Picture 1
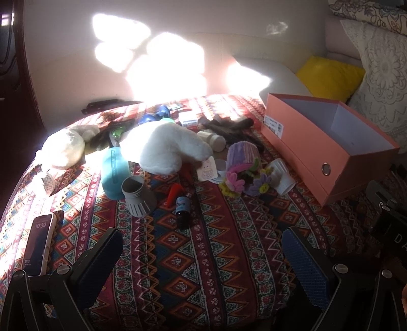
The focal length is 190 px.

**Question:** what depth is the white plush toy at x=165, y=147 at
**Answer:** Approximately 35.1 centimetres

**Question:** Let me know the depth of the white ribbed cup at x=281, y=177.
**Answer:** Approximately 34.1 centimetres

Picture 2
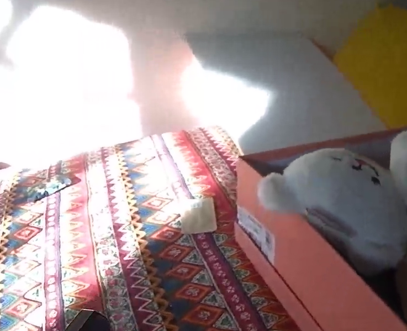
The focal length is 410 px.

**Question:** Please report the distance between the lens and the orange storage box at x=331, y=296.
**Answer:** Approximately 33.3 centimetres

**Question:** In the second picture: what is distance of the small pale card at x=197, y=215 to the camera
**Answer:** Approximately 57.9 centimetres

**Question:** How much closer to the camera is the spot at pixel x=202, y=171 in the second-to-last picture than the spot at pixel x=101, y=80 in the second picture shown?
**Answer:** 46.1 centimetres

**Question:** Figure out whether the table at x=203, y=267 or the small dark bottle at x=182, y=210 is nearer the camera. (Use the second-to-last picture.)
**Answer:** The table

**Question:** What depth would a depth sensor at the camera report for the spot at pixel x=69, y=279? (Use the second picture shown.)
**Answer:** Approximately 47.7 centimetres

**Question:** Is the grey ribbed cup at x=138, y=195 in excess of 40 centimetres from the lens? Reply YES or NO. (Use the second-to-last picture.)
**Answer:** NO

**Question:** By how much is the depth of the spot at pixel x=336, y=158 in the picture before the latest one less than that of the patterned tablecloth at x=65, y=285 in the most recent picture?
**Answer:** 18.7 centimetres

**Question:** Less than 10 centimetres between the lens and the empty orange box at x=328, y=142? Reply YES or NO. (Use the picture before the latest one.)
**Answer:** NO

